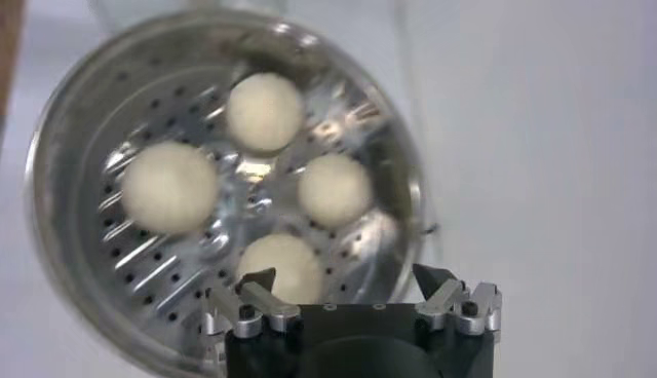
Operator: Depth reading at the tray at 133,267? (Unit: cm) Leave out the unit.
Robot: 27.1
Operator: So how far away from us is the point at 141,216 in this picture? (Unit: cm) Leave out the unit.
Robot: 26.1
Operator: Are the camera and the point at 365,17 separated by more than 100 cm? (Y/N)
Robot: N
